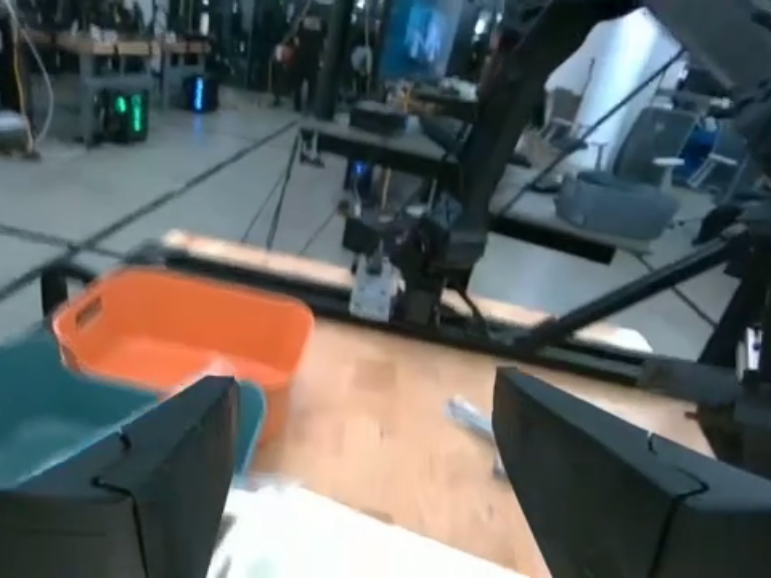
In image terms, is the teal bin near 20,411 left of the end effector? (yes/no) -> Yes
Along the gripper's pointing direction, would the teal bin near 20,411 lie beyond a 20 inches advance? (yes/no) -> No
In the gripper frame, how far must I translate up or down so I'm aligned with the teal bin near 20,411? A rough figure will do. -> Roughly 6 inches down.
